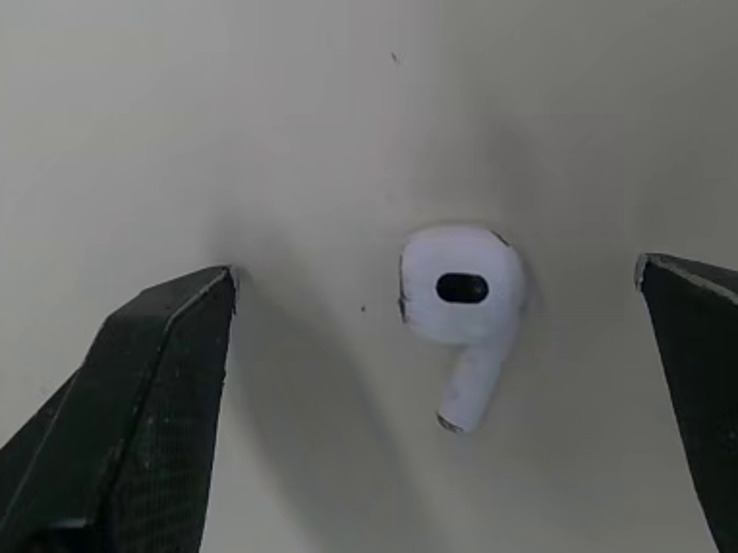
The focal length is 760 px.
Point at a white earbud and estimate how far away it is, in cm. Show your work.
Location: (464, 283)
Opposite edges: (412, 329), (516, 329)
Apparent size = 516 - 412 = 104 px
True size ≈ 1.4 cm
Distance = focal length × true size / apparent size = 760 × 1.4 / 104 = 10.2 cm
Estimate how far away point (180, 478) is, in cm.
7.5
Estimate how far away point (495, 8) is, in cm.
9.4
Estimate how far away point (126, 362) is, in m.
0.071
